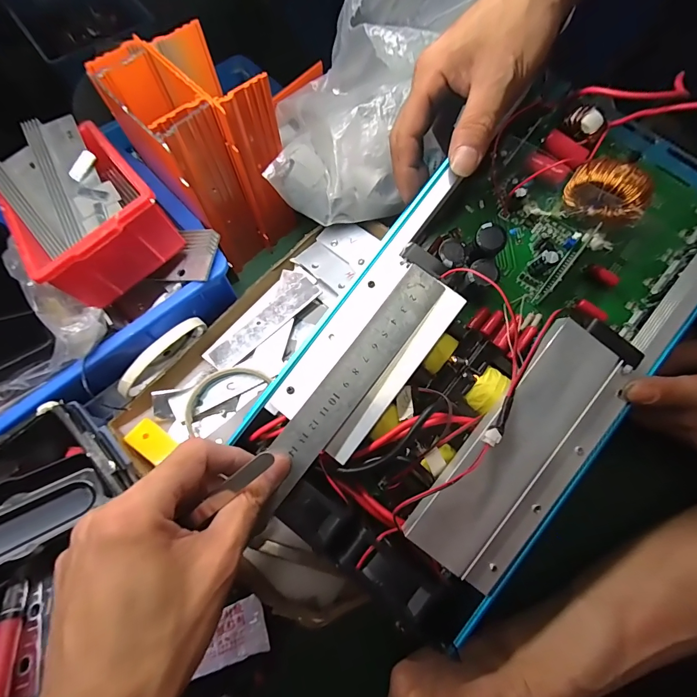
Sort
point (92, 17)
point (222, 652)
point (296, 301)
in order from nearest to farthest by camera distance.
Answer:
point (222, 652) → point (296, 301) → point (92, 17)

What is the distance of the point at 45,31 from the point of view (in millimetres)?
1297

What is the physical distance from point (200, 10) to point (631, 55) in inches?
87.16

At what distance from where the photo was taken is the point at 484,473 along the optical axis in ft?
0.734

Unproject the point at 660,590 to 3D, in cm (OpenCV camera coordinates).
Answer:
(21.0, 16.3, 24.6)

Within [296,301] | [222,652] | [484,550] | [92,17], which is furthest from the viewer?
[92,17]

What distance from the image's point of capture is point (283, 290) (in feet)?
1.178

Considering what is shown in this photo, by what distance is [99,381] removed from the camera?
0.315m

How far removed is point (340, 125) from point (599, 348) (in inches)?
10.67

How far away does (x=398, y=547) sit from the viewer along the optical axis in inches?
9.09

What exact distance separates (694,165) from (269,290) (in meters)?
0.374

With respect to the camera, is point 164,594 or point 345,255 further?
point 345,255

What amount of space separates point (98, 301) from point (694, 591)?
466 mm

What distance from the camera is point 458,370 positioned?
24.7 cm

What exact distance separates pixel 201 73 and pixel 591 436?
16.32 inches

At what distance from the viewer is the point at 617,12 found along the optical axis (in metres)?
1.071

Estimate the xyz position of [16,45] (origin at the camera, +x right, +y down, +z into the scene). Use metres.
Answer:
(-1.155, -1.054, 1.277)

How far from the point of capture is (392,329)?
0.231 meters

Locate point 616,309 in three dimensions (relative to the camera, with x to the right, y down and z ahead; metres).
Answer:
(0.205, -0.030, 0.281)

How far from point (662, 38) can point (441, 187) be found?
1.330 meters

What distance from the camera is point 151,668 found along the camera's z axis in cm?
14.0

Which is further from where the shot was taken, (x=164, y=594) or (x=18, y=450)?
(x=18, y=450)
